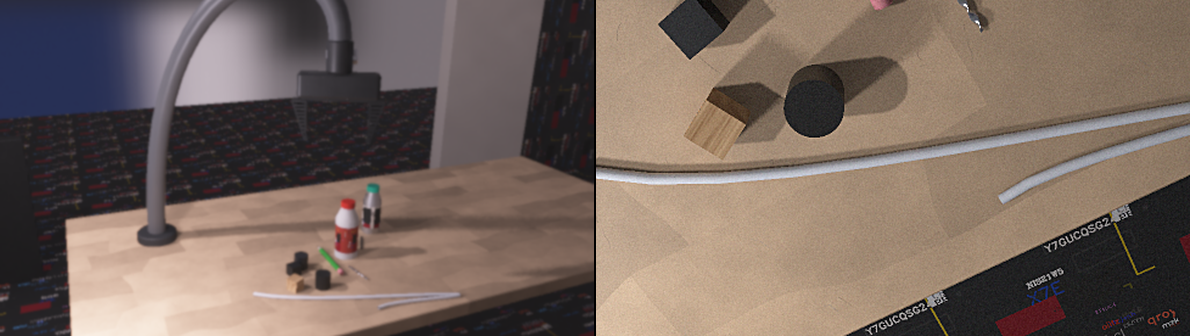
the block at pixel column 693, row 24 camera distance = 15 inches
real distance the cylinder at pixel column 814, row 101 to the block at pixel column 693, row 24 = 3 inches
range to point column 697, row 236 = 18 inches
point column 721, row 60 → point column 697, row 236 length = 4 inches
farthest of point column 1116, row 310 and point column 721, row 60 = point column 1116, row 310
